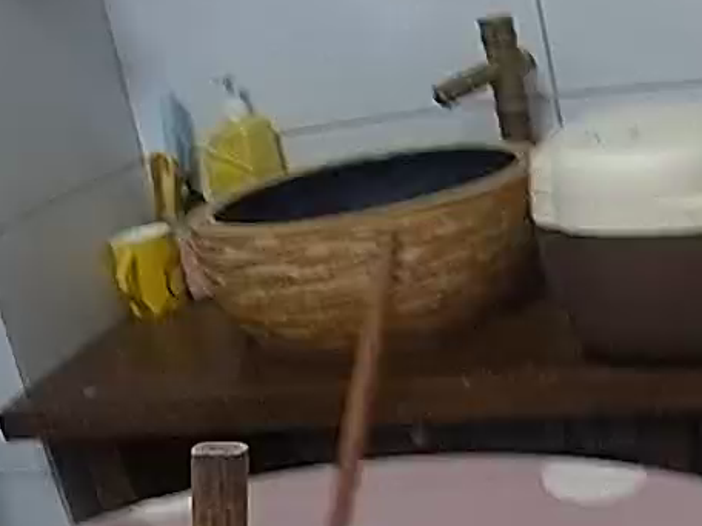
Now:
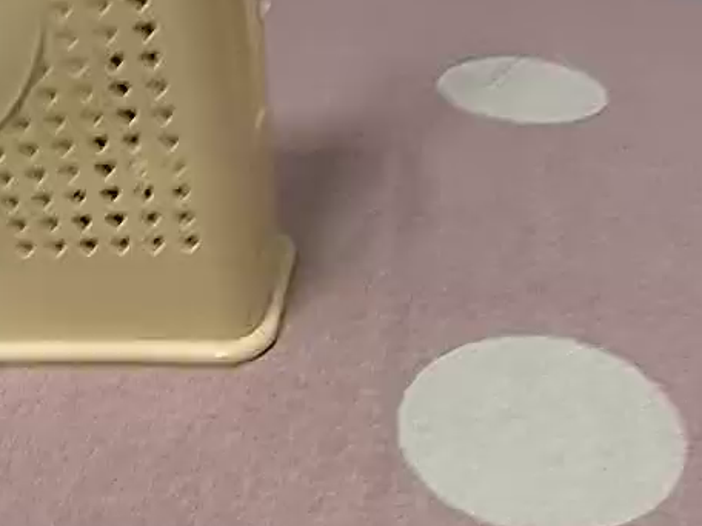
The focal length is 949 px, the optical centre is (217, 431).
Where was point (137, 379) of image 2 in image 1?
out of view
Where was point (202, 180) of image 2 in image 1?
out of view
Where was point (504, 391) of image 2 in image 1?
out of view
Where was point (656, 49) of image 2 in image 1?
out of view
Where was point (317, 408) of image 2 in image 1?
out of view
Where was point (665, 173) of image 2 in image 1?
out of view
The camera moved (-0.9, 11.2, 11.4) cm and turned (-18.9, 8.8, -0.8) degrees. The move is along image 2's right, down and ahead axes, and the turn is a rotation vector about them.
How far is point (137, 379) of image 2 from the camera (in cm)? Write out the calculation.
Match in image 1: out of view, so can't triangulate
Depth: about 25.7 cm
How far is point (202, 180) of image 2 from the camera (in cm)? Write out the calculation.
Match in image 1: out of view, so can't triangulate
Depth: about 21.9 cm
